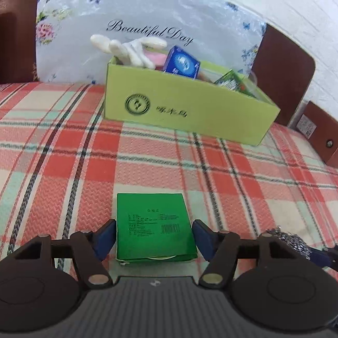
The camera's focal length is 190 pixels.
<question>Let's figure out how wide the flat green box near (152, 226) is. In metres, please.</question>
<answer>0.056</answer>
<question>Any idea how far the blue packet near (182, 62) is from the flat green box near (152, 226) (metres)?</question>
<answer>0.259</answer>
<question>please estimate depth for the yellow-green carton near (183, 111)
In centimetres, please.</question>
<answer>27.1</answer>
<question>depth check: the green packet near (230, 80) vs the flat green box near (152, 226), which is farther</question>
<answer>green packet</answer>
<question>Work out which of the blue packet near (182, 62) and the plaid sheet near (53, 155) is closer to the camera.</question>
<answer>plaid sheet</answer>
